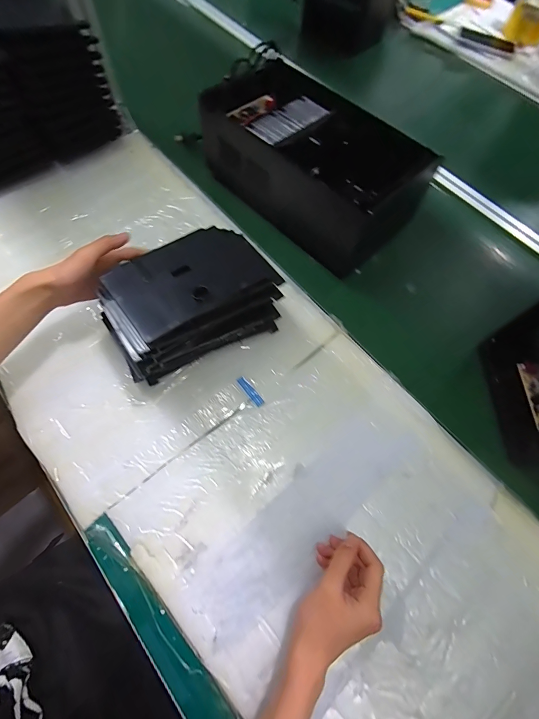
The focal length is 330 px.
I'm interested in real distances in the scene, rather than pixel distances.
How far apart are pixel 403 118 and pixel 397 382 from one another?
0.915 meters

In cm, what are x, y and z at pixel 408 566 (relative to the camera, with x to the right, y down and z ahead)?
(16.1, 24.1, 38.2)

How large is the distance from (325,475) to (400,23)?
124.8cm

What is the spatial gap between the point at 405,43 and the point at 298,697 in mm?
1360

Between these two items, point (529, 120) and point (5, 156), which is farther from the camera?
point (529, 120)

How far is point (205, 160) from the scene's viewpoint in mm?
605

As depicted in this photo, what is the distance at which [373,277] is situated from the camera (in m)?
0.566

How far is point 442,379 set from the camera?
51.0 cm

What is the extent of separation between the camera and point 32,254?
0.547 meters

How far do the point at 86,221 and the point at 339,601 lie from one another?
25.72 inches

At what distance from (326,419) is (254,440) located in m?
0.102

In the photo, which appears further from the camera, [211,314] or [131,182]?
[131,182]

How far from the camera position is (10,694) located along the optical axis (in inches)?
10.17

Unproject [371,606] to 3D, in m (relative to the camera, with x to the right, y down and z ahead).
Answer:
(0.096, 0.233, 0.310)

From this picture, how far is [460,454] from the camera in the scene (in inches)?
17.08

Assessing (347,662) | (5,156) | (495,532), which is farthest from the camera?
(5,156)

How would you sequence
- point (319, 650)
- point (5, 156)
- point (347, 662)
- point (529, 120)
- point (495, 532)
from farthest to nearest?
point (529, 120) > point (5, 156) > point (495, 532) > point (347, 662) > point (319, 650)

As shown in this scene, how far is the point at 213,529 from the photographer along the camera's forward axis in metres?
0.392

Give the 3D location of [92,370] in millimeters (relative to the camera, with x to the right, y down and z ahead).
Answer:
(-249, 15, 464)

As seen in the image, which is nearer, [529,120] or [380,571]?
[380,571]

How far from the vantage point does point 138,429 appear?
435mm

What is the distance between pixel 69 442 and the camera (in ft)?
1.394

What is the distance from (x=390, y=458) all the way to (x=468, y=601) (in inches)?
6.67
